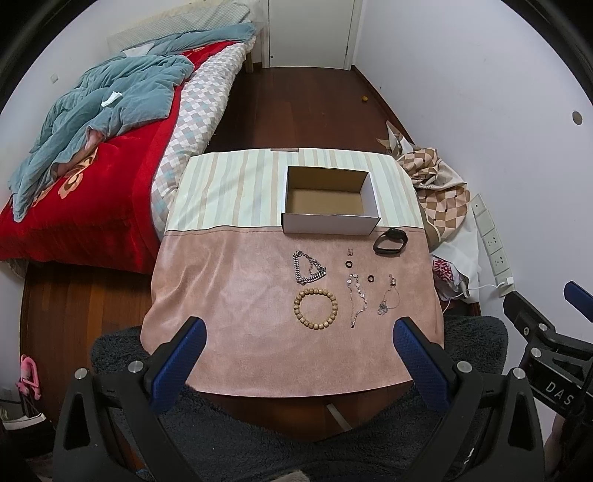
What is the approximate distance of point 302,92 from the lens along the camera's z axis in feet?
4.882

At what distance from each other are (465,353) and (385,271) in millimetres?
231

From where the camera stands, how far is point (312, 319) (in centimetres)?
37.7

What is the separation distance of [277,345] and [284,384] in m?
0.069

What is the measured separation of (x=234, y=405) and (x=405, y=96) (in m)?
1.868

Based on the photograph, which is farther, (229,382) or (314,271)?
(314,271)

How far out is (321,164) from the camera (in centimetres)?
52.9

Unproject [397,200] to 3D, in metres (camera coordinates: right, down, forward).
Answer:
(0.232, -0.121, 0.489)

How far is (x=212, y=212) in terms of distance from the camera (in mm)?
454

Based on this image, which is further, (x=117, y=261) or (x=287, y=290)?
(x=117, y=261)

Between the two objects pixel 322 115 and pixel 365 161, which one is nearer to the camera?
pixel 365 161

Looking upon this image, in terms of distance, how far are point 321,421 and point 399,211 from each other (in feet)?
2.379

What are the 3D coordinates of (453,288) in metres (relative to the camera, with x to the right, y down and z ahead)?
(0.605, 0.142, 0.729)

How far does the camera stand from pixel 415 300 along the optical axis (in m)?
0.396

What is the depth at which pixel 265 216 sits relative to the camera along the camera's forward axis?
1.501ft

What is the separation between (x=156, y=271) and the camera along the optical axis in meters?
0.393

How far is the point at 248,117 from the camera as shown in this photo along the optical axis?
1.302 meters

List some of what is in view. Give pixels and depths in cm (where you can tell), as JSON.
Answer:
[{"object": "bead bracelet", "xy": [315, 309]}, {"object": "box", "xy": [331, 225], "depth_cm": 41.8}]
